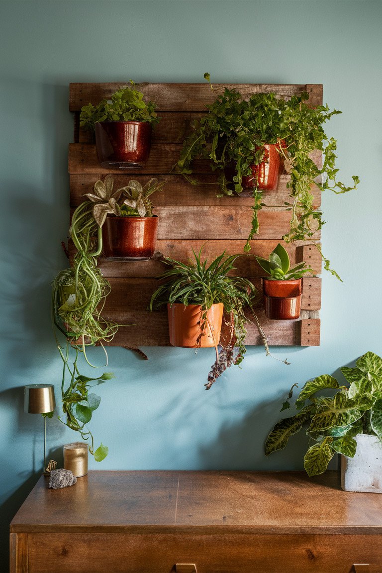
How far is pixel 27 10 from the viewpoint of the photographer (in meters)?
1.96

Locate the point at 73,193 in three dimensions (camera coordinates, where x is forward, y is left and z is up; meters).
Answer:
(1.94, 0.46, 0.37)

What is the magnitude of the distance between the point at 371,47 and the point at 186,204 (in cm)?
98

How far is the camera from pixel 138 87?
1921 millimetres

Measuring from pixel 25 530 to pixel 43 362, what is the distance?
2.15 feet

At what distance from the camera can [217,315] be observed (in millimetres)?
1745

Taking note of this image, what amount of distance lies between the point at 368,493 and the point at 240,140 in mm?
1343

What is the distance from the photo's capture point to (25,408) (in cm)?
189

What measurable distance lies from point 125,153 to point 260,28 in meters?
0.79

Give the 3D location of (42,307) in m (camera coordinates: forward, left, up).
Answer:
(2.00, 0.61, -0.08)

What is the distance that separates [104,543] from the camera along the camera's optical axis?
5.20 ft

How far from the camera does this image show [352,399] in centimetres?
176

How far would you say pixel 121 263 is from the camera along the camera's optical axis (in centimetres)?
196

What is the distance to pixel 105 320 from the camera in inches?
77.2

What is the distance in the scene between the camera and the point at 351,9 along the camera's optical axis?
6.46 feet

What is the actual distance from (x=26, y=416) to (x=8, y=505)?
37 cm

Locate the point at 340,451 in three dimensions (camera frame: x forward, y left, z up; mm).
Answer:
(1729, -527, -583)

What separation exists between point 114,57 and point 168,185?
0.56m
